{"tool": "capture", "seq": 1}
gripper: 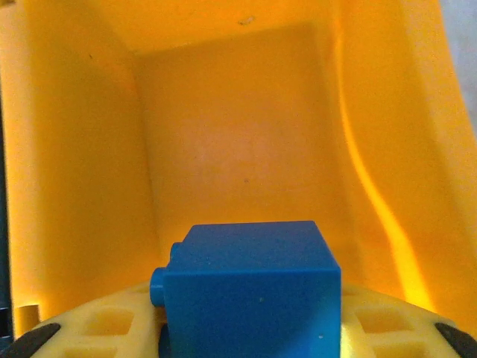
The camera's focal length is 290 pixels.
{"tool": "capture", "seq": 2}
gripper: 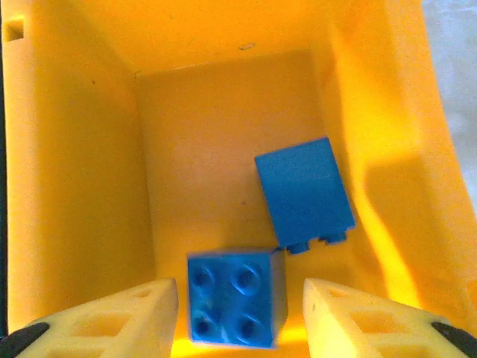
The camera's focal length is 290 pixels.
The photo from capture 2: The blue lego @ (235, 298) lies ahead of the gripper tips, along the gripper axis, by 0.6 cm.
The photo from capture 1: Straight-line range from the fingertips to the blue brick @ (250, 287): 3.4 cm.
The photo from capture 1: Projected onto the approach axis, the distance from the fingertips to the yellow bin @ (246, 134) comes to 7.7 cm.
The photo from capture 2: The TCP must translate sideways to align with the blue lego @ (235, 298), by 0.2 cm left.
